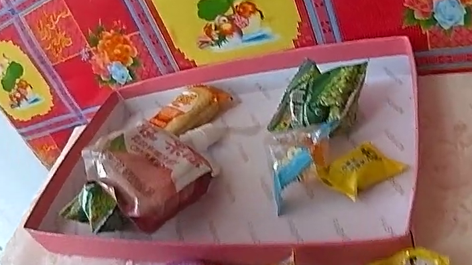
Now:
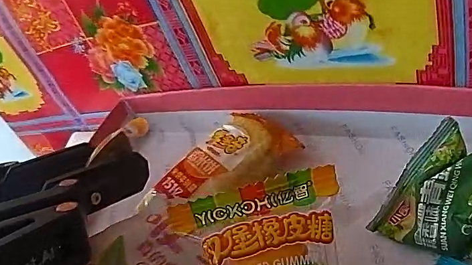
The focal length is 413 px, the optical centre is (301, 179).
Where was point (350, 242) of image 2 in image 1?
[259, 141]
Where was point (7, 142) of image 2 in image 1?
[15, 151]
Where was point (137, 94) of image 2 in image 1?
[125, 85]
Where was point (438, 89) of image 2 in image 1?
[307, 48]
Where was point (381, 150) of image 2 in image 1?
[280, 94]
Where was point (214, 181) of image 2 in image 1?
[176, 119]
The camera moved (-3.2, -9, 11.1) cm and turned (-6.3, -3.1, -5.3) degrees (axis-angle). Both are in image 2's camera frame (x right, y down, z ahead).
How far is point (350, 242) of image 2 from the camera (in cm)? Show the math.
Match in image 1: (259, 141)
Lens distortion: small
Without the rotation = (259, 141) rotated by (6.3, 3.1, 5.3) degrees = (287, 92)
Shift in y = 92 - 242 = -150 px
Pixels from centre = 92 - 179 = -87 px
Depth = (focal length * move down - pixels from centre * move ahead) / shift = (413 * (-9) - (-87) * 11.1) / (-150) = (-3717 - (-965.7)) / (-150) = -2751.3 / (-150) = 18.3 cm
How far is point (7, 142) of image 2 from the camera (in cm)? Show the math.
Match in image 1: (15, 151)
Lens distortion: too large to triangulate
Depth by eye: about 40.4 cm
